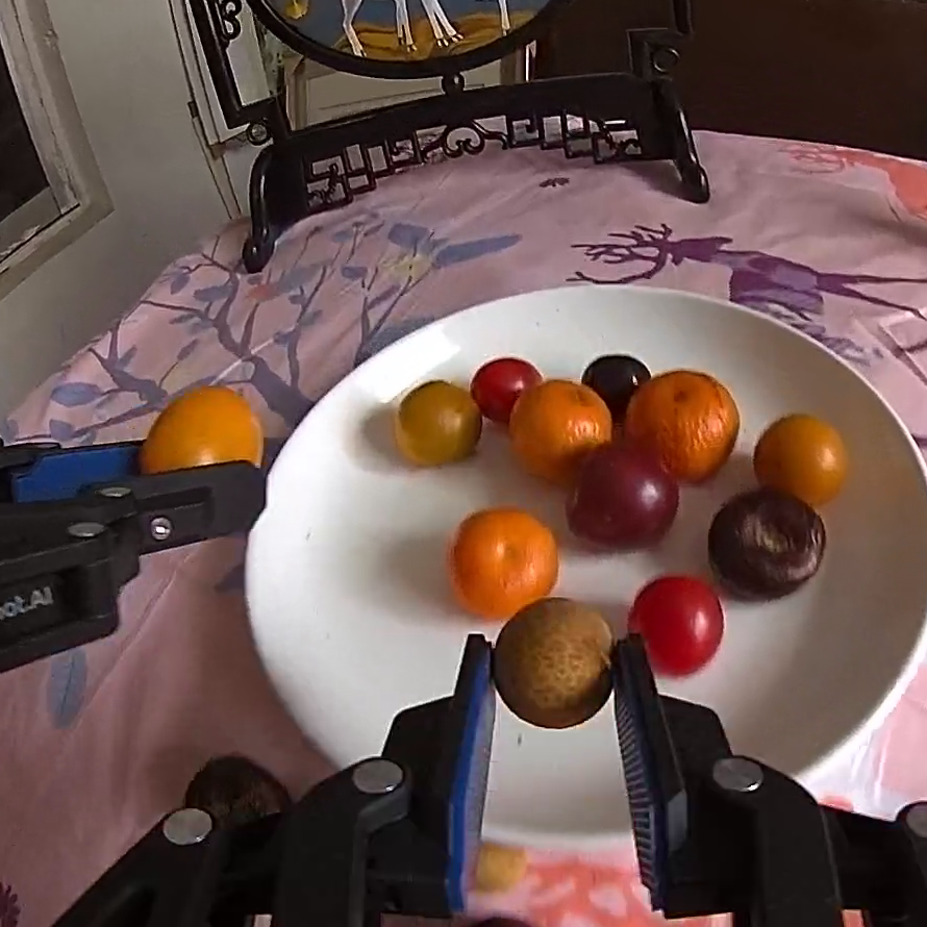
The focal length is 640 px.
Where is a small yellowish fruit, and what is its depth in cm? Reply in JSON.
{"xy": [501, 868], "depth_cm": 15.5}
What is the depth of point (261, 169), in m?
0.46
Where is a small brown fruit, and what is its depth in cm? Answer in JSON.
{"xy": [553, 662], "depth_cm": 11.1}
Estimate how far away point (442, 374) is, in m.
0.30
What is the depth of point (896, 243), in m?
0.39
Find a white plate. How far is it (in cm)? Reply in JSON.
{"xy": [860, 397], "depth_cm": 24.5}
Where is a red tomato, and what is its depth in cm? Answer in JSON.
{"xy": [675, 623], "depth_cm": 18.5}
